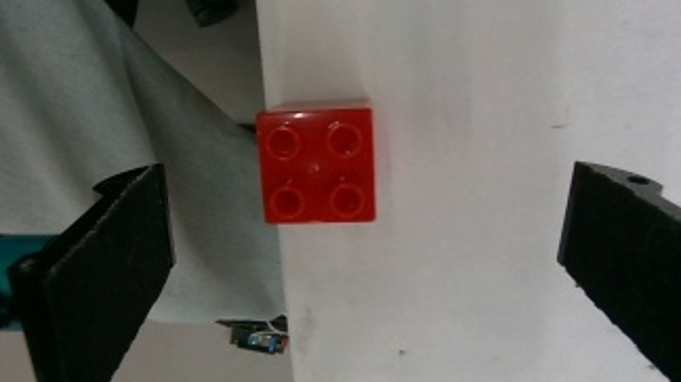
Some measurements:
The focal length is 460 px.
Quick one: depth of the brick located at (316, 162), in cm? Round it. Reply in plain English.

Seen from the camera, the brick located at (316, 162) lies at a depth of 13 cm.

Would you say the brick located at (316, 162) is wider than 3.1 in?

no

